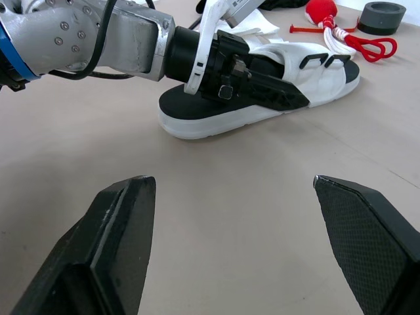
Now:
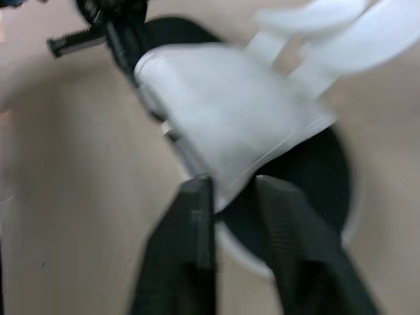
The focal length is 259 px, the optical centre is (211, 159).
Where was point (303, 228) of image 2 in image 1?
on the gripper
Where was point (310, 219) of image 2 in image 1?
on the gripper
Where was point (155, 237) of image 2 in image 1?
on the gripper
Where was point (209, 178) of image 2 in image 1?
on the gripper
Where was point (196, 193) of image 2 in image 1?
on the gripper
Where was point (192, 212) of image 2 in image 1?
on the gripper
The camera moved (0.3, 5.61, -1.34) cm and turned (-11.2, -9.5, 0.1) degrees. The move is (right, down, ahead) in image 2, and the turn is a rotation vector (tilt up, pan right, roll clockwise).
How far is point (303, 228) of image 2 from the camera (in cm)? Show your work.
Same point in image 1: it moves with the camera, so can't triangulate
Estimated depth ~ 6.3 cm
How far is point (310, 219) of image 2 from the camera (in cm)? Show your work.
Same point in image 1: it moves with the camera, so can't triangulate
Estimated depth ~ 6.6 cm
